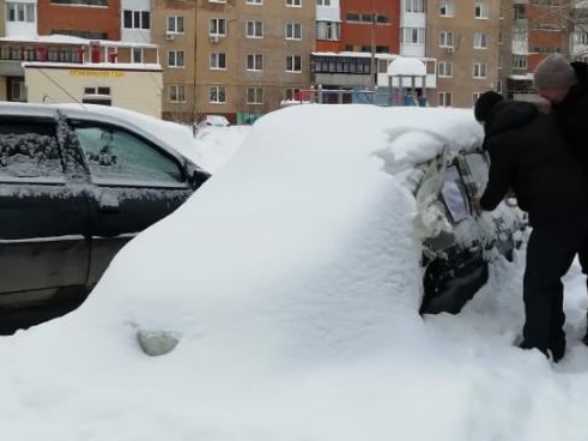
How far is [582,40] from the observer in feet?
119

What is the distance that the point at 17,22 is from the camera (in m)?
54.0

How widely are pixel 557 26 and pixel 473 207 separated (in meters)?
34.4

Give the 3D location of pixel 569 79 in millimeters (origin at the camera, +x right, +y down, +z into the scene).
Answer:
(1670, -851, 4382)

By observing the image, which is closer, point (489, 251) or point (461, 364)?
point (461, 364)

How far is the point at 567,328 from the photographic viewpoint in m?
4.92

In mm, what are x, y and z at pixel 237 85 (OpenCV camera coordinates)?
(-4175, -10172, 56792)

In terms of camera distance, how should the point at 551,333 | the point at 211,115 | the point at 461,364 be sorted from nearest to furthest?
the point at 461,364, the point at 551,333, the point at 211,115

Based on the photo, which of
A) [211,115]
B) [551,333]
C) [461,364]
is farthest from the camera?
[211,115]

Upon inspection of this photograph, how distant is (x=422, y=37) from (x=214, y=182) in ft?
190

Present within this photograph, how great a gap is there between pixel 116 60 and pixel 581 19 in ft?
109

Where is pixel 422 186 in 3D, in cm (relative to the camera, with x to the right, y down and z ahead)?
(74, -20, 425)

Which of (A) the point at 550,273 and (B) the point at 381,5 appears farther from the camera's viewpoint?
(B) the point at 381,5

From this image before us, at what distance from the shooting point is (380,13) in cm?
5896

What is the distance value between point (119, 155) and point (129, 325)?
270cm

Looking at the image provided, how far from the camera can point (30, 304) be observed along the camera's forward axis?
218 inches

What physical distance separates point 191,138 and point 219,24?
40.7 m

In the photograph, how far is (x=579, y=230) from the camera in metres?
4.29

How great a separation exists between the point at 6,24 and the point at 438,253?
55.4 meters

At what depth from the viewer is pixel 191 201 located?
465 centimetres

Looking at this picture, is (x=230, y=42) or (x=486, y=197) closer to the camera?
(x=486, y=197)

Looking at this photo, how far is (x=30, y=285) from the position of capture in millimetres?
5482

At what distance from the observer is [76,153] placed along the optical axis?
5.84 meters
